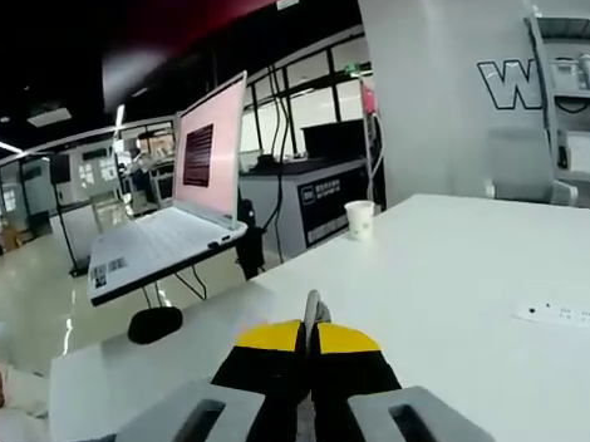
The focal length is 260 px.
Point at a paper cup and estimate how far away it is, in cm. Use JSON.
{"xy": [358, 210], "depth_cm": 60.6}
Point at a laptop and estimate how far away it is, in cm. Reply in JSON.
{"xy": [155, 245], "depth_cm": 37.5}
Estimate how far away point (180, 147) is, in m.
0.597
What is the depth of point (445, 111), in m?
2.020
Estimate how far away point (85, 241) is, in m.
2.536
